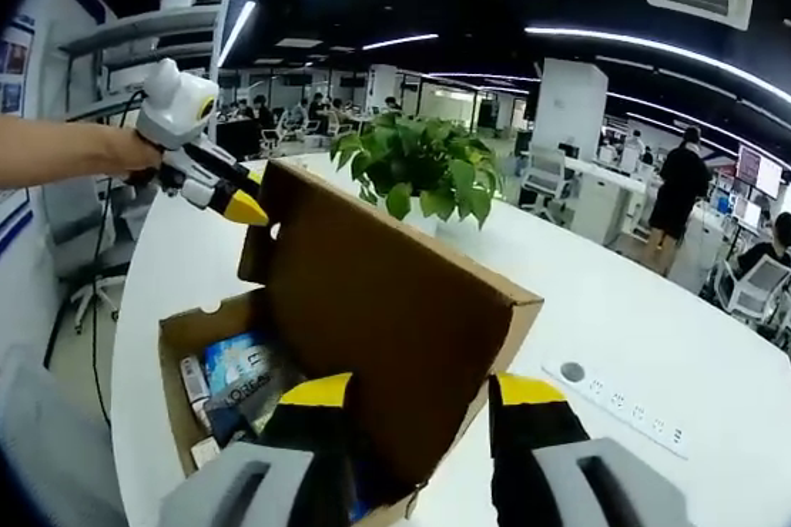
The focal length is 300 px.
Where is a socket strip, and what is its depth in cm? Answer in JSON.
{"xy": [607, 396], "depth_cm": 32.7}
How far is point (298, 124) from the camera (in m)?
5.368
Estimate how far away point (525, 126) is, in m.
5.282
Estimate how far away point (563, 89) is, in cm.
444.3
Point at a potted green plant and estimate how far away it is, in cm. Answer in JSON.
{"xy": [429, 165], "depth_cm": 56.3}
